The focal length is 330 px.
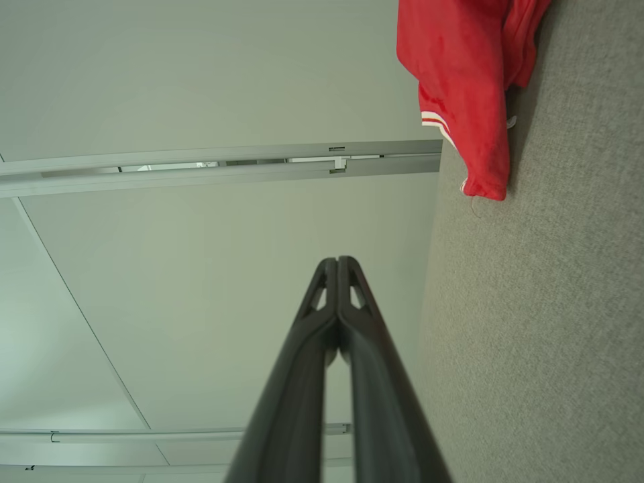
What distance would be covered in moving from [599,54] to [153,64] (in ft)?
1.87

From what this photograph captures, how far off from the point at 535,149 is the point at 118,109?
1.966 ft

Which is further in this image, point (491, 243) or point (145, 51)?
point (145, 51)

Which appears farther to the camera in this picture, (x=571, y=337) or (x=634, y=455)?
(x=571, y=337)

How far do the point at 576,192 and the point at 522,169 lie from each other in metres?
0.04

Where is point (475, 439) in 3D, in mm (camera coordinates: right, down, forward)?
(121, 156, 257)

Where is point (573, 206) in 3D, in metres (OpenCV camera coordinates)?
(0.114, -0.016, 0.147)

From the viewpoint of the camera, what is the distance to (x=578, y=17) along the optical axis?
0.13 metres

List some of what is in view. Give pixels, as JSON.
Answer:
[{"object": "red garment", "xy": [468, 86]}]

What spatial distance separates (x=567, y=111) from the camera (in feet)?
0.48

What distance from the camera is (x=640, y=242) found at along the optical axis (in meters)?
0.12

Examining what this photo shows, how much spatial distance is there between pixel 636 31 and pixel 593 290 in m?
0.10

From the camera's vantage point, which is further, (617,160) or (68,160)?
(68,160)

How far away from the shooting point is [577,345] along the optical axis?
15.0 cm

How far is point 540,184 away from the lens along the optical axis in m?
0.17

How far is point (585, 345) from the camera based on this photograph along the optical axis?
14.6cm

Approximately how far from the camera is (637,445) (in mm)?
124

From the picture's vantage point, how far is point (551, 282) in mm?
163
